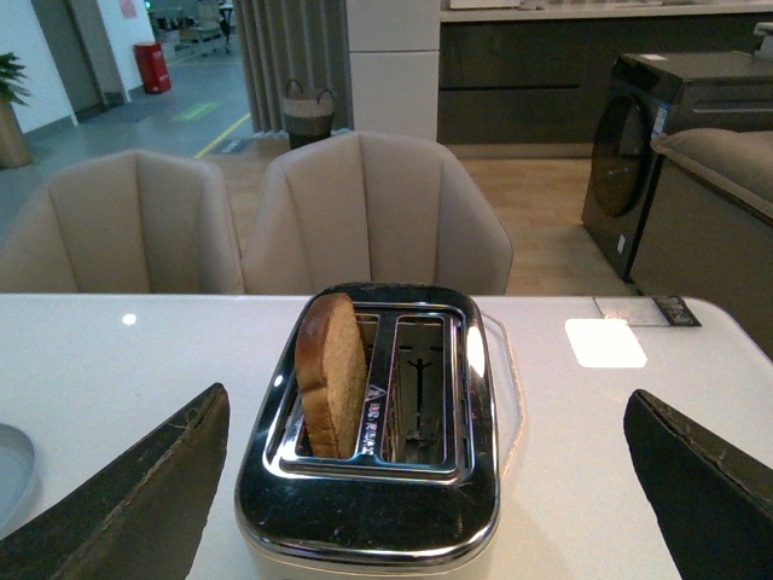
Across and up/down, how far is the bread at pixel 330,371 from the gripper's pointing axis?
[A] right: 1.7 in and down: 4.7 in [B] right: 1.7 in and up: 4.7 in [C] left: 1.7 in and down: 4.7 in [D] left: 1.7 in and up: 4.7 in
[C] left: 1.7 in and down: 4.7 in
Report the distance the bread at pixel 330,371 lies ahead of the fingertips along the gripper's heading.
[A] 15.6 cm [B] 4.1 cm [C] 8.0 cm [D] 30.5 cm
[A] 15.6 cm
